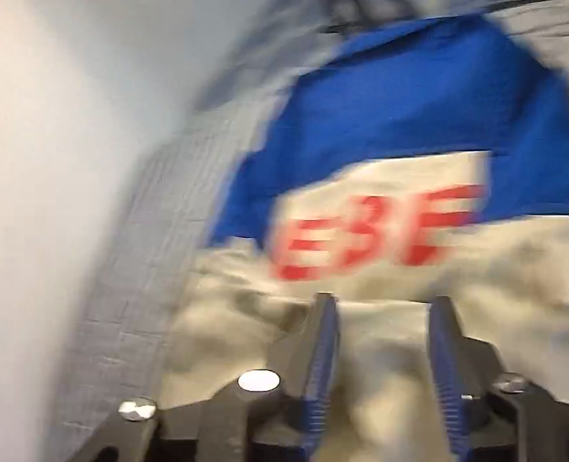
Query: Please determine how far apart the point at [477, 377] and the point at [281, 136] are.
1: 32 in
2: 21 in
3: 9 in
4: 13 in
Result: 4
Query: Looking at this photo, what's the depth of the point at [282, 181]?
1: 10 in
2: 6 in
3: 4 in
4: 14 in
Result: 4
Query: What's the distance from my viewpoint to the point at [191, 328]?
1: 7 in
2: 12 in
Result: 2
